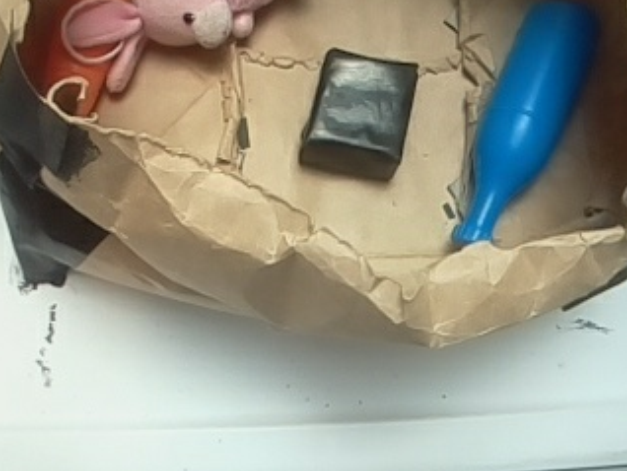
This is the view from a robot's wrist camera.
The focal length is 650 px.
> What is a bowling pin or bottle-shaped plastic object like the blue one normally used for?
A bowling pin is normally stood up and knocked over with a ball, while a bottle is used to hold liquid.
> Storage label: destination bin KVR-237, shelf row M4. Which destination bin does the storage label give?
The label gives the destination bin as KVR-237.
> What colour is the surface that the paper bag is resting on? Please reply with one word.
White
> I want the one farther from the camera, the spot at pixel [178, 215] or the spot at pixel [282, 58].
the spot at pixel [282, 58]
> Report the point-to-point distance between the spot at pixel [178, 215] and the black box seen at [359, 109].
12.4 cm
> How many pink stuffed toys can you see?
Just one
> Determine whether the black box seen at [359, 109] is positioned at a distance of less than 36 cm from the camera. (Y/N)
Y
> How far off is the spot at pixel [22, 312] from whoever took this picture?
27.2 cm
